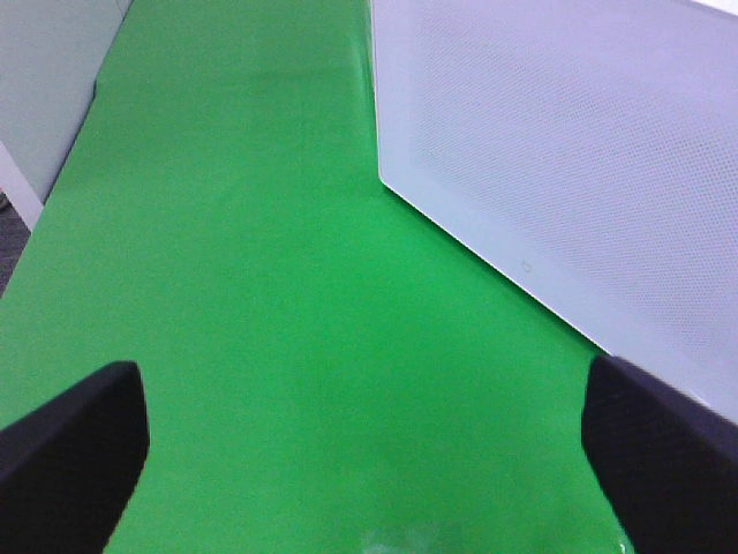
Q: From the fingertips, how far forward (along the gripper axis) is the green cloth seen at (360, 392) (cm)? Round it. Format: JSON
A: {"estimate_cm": 25}
